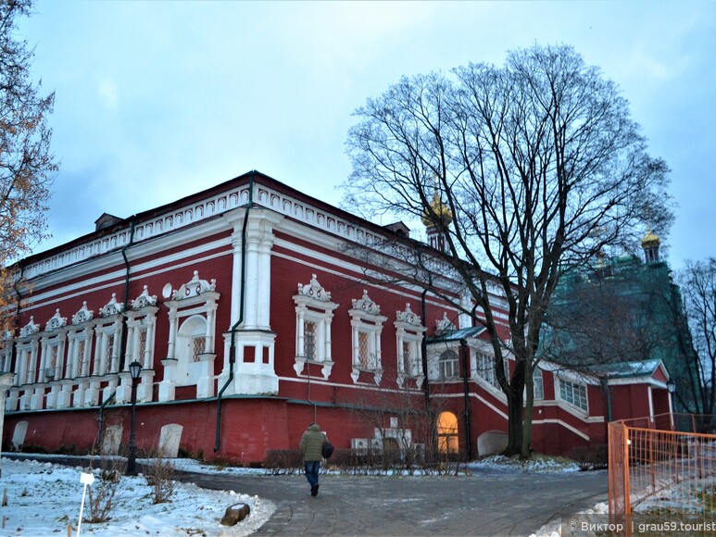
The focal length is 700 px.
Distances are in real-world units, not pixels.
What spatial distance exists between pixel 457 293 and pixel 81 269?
15.1m

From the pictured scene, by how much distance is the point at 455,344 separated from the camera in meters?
27.2

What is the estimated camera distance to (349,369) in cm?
2441

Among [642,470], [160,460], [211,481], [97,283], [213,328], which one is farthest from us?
[97,283]

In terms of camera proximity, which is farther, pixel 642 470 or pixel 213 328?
pixel 213 328

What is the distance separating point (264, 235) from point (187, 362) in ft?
16.4

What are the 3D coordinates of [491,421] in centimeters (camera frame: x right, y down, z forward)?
(504, 579, 2651)

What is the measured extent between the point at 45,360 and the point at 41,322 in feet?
6.65

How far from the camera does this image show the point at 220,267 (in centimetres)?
2241

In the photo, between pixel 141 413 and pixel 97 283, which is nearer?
pixel 141 413

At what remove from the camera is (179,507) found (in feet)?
35.6

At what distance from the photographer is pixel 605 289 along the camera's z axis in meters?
24.5

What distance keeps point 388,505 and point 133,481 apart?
20.4 ft

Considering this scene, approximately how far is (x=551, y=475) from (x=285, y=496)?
8.52m

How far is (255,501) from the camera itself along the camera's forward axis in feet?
37.8

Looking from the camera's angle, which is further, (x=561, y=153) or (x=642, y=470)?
(x=561, y=153)

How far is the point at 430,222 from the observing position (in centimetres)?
2459

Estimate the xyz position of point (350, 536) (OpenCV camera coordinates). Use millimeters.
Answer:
(-91, 3269, 8516)

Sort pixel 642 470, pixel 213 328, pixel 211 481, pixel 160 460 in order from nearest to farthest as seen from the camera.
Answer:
pixel 642 470, pixel 160 460, pixel 211 481, pixel 213 328

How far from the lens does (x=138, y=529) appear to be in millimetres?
8855

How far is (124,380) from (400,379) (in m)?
10.0

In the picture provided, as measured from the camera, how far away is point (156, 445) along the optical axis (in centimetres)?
2173

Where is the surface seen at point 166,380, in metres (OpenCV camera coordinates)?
(-6.21, 3.65, 22.49)
